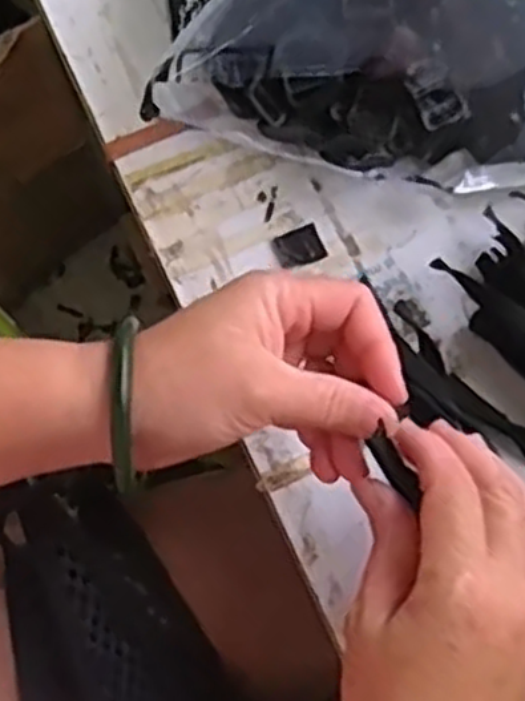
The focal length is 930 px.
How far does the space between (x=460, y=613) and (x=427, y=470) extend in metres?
0.058

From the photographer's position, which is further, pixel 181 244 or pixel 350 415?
pixel 181 244

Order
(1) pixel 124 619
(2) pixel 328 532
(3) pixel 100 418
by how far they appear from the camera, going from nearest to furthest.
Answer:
(3) pixel 100 418
(2) pixel 328 532
(1) pixel 124 619

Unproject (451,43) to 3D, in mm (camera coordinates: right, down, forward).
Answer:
(95, -154, 456)

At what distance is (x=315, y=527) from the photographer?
1.432 ft

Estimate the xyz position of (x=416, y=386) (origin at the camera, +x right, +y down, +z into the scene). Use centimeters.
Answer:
(7.3, 1.6, 43.9)

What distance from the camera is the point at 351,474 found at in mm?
382

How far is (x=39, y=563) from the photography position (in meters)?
0.478

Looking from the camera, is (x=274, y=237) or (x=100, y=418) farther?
(x=274, y=237)

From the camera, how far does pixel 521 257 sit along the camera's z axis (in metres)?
0.439

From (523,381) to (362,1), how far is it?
20.4 cm

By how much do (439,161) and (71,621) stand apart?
0.296 m

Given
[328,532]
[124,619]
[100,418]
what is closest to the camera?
[100,418]

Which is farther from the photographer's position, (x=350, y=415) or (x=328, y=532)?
(x=328, y=532)

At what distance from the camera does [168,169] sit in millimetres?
483

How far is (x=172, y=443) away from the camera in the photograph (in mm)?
356

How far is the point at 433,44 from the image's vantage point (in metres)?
0.453

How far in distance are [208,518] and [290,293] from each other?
187 mm

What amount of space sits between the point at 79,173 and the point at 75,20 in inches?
24.76

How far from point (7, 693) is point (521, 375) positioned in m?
0.292

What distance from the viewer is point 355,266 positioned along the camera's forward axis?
1.547ft

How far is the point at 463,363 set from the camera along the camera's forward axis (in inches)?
18.01

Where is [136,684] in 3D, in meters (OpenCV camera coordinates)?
(-0.061, 0.163, 0.473)
